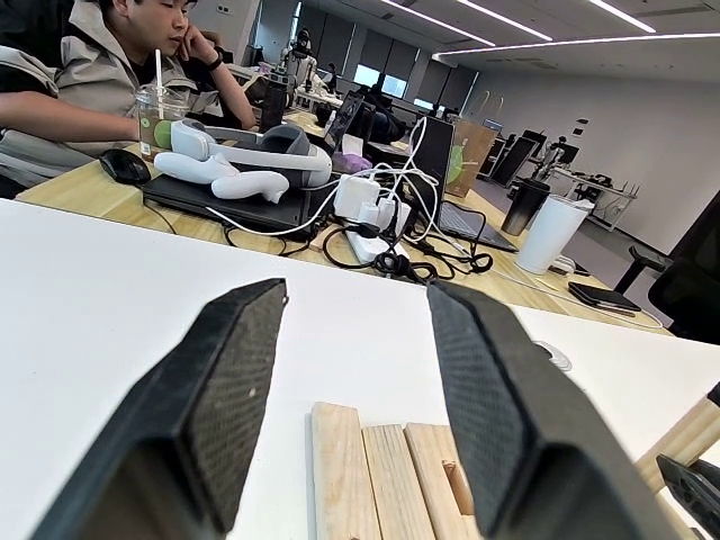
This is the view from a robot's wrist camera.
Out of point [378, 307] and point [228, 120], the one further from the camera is point [228, 120].
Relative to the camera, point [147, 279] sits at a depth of three hundred sixty-two millimetres.
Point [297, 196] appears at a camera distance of six hundred seventy-one millimetres.
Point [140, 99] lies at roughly six hundred two millimetres from the camera.
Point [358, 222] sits six hundred thirty-three millimetres from the camera.
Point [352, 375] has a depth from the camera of three hundred thirty-five millimetres.
